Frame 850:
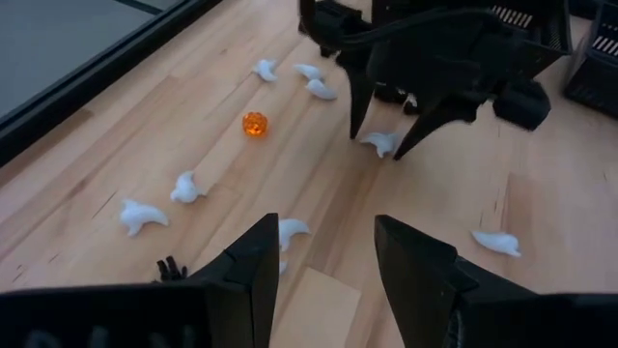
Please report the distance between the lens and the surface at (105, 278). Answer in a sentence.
I'd say 20.5 cm.
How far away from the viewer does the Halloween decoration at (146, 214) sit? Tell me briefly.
About 22.7 cm from the camera.
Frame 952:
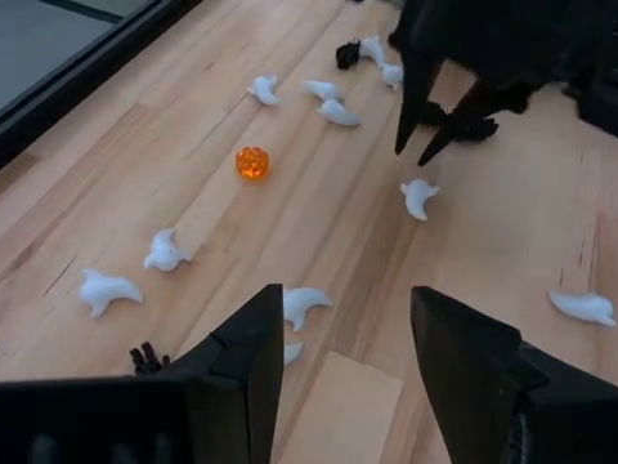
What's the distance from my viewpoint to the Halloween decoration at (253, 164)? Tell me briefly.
28.5 cm, roughly.
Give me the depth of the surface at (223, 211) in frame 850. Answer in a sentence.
I'd estimate 24.1 cm.
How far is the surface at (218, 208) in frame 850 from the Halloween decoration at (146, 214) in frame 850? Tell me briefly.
About 5.1 cm, straight-line.
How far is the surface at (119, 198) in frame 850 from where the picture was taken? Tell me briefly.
About 23.9 cm from the camera.
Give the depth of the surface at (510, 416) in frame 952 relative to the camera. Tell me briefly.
Around 6.4 cm.
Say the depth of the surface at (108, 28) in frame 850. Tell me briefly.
Looks like 176.8 cm.
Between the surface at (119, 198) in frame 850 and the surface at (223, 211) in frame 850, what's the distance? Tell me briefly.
8.1 cm
